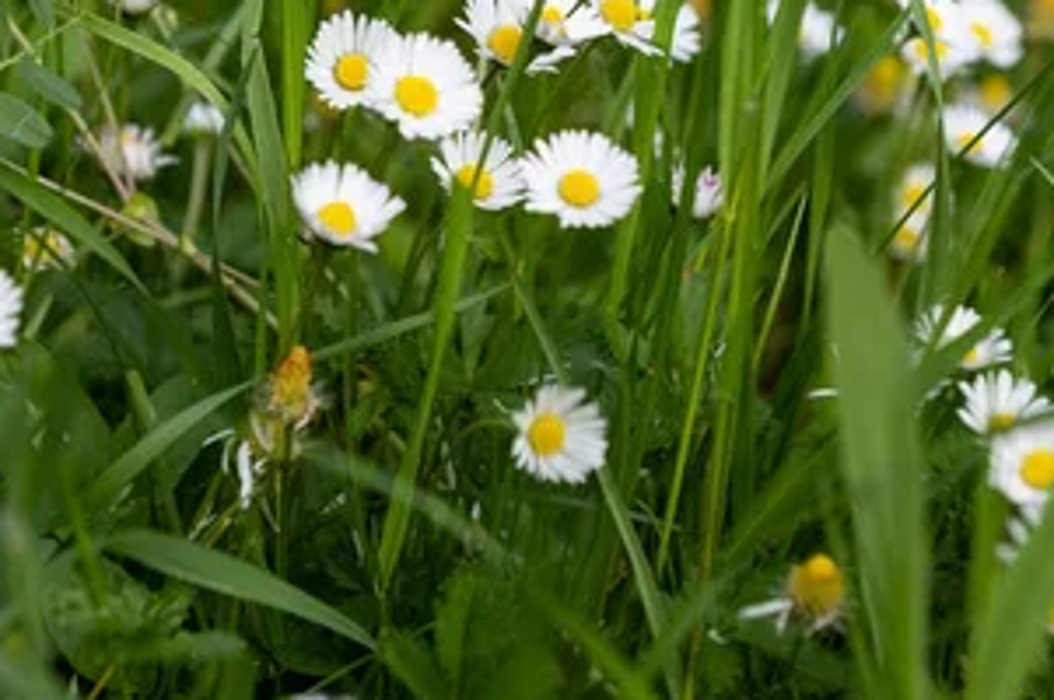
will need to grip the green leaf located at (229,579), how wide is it I'd say 0.2 in.
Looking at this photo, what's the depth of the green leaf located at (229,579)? About 22.0 in from the camera.
